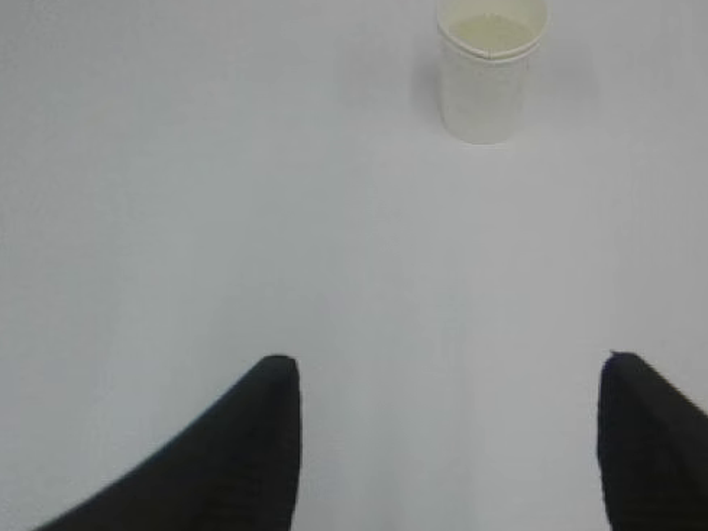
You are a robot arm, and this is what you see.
Query: Tell the distance of the fingers tips to the cup located at (491, 58). (in mm) Number only.
Result: 308
